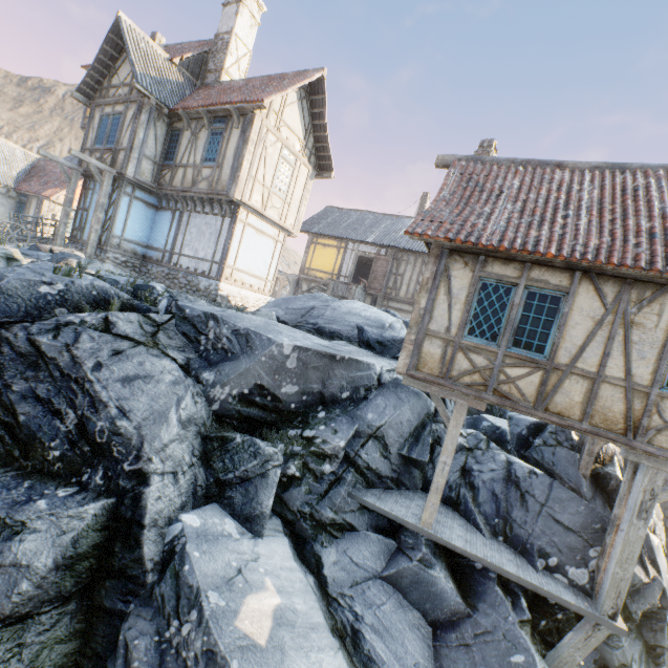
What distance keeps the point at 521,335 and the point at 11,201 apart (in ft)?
101

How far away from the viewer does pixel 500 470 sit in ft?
28.4

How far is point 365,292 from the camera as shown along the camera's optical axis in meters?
20.3

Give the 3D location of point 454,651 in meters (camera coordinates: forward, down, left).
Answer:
(6.48, 6.13, -2.32)

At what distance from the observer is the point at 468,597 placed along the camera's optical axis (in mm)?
6924

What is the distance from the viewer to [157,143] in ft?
44.4

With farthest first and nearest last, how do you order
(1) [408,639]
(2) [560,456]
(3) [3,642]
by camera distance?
(2) [560,456] → (1) [408,639] → (3) [3,642]

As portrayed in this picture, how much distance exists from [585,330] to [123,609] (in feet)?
30.3

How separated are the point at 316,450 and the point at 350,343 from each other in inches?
126

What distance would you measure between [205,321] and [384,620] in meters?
7.27

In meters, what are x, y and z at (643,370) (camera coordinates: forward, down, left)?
(5.88, 0.65, -5.43)

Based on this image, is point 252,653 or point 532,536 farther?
point 532,536

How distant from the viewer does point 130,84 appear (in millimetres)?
13352

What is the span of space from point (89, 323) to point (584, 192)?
10.8 metres

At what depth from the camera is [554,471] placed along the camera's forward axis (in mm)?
9090

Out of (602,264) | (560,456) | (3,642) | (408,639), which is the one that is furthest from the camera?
(560,456)

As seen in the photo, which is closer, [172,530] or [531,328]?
[172,530]

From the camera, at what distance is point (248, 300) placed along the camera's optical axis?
44.7ft

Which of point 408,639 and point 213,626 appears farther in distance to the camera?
point 408,639

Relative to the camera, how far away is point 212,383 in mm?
7145

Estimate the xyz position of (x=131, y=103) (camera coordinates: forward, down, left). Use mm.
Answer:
(13212, -9076, 7972)

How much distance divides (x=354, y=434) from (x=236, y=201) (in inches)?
362

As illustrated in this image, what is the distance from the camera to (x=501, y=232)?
22.6 feet
